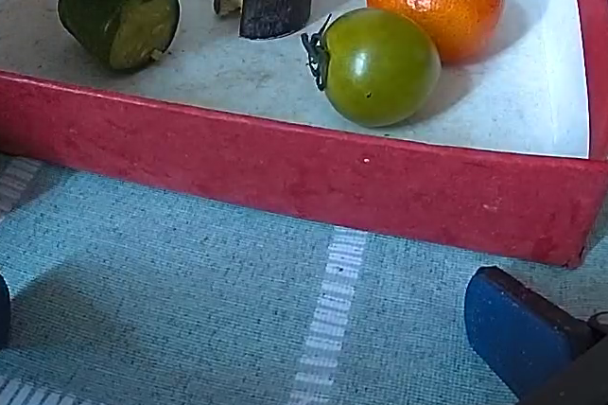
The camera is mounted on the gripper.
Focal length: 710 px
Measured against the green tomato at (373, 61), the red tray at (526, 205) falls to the right in the image.
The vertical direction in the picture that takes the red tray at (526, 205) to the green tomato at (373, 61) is up.
